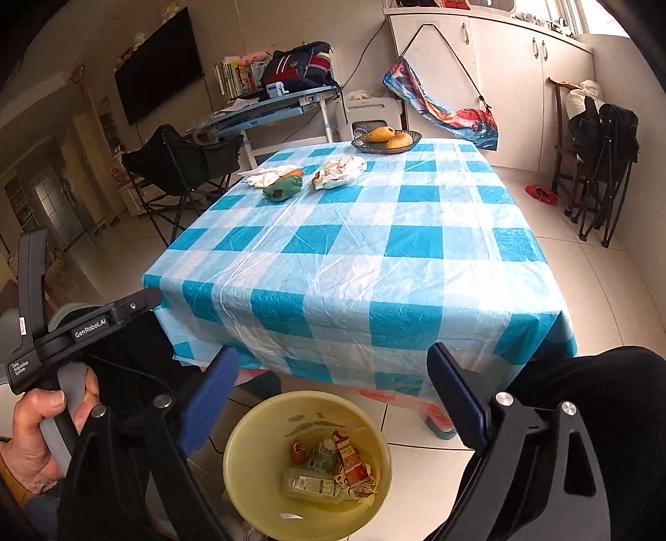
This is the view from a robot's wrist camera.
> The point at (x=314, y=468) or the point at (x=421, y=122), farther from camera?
the point at (x=421, y=122)
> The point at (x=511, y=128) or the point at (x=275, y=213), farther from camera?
the point at (x=511, y=128)
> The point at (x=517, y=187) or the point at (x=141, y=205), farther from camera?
the point at (x=141, y=205)
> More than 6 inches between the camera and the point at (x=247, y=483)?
yes
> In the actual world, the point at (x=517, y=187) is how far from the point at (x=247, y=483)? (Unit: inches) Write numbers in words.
sixty-four inches
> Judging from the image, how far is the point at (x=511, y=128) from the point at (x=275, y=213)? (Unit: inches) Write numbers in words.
fifty-four inches
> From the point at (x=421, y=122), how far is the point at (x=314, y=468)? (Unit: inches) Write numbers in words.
fifty-seven inches
